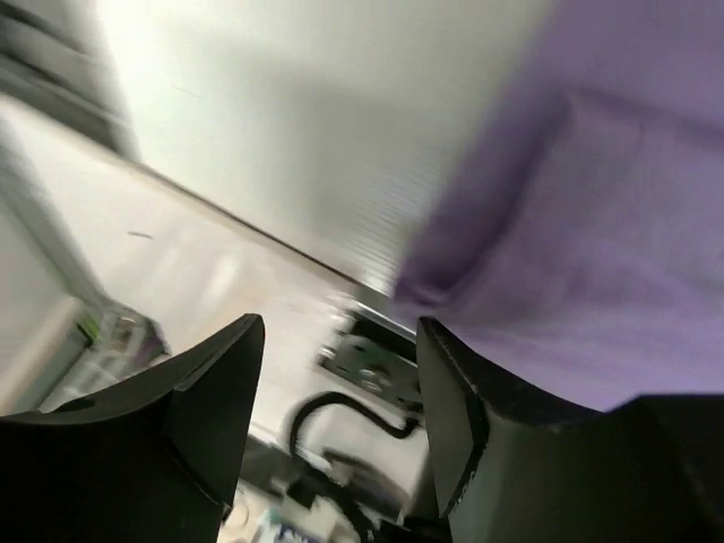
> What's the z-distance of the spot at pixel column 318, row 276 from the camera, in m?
0.199 m
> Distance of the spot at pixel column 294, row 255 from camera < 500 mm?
Yes
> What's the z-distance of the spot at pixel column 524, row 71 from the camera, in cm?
9.6 cm
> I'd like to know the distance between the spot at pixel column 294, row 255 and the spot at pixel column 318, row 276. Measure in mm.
14 mm
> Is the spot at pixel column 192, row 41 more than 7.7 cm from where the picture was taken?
Yes
